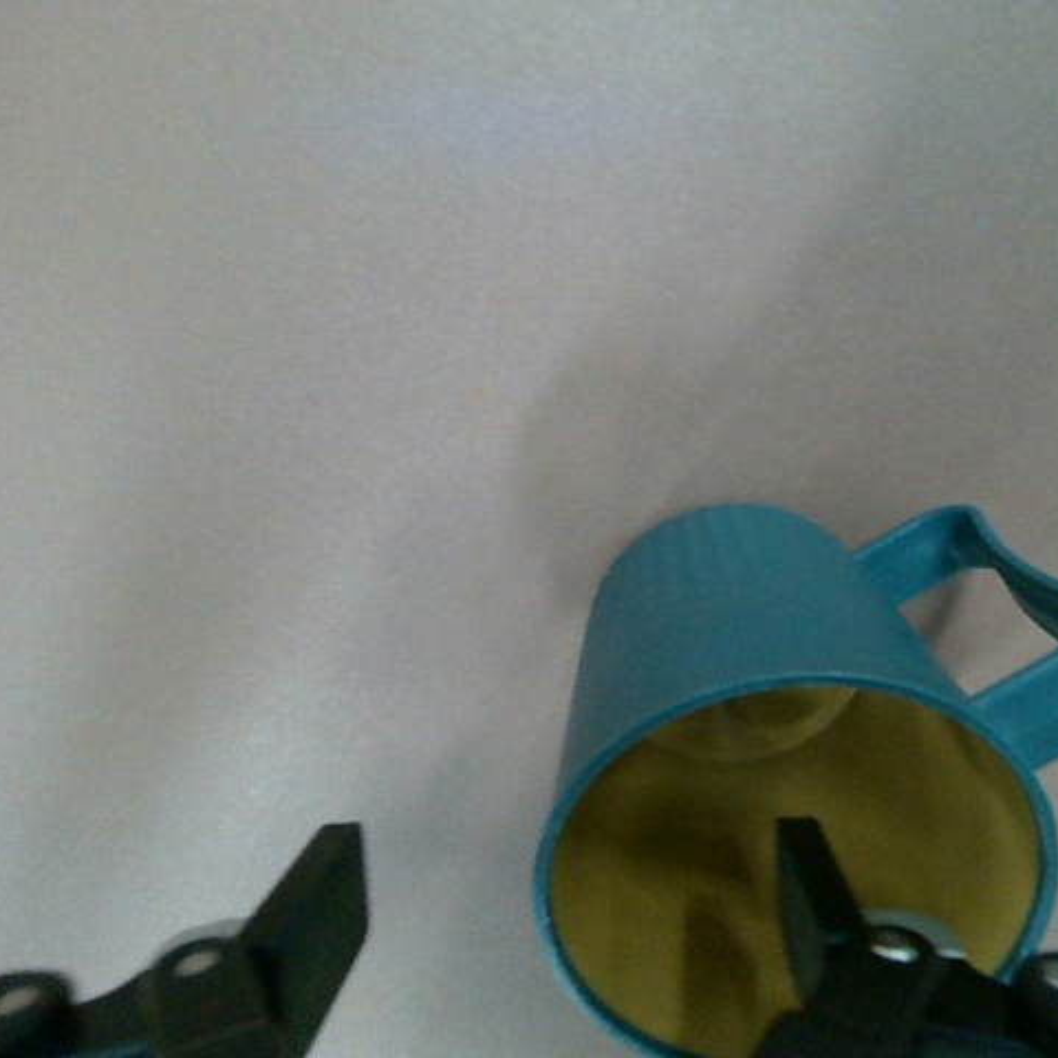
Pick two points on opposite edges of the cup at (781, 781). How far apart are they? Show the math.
Real size ≈ 7.3 cm
Edges: (559, 779), (1040, 784)
Size in the image = √((1040 - 559)² + (784 - 779)²) = 481 px
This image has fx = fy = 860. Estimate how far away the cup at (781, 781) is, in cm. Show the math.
Distance from the camera = focal length · real size / size in the image = 860 · 7.3 / 481 = 13.1 cm
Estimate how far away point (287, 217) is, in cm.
19.2
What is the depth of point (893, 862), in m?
0.170
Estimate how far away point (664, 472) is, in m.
0.210
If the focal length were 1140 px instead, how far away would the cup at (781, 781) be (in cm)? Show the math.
Distance from the camera = focal length · real size / size in the image = 1140 · 7.3 / 481 = 17.3 cm
